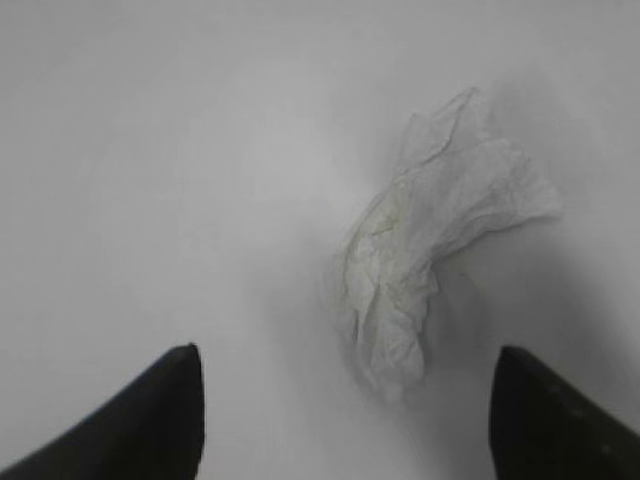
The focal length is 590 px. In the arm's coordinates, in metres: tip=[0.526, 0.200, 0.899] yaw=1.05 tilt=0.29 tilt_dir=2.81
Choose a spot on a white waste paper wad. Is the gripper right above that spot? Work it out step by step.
White waste paper wad: at (461, 185)
Going straight down, the gripper lands at: (359, 289)
Gap right in the image ≈ 0.040 m
Gap up in the image ≈ 0.044 m
Image right, in the arm's axes = (cos(yaw), sin(yaw)) = (cos(1.05), sin(1.05)) = (0.498, 0.867)
Image up, in the arm's axes = (-sin(yaw), cos(yaw)) = (-0.867, 0.498)
Move = gap right * image right + gap up * image up = 0.040 * (0.498, 0.867) + 0.044 * (-0.867, 0.498) = (-0.018, 0.057) m
Target = tip + move = (0.526, 0.200) + (-0.018, 0.057) = (0.508, 0.257) m
Distance to move = sqrt((-0.018)^2 + 0.057^2) = 0.060 m
Lined up (within 0.02 m)? 0.060 >= 0.02, so no
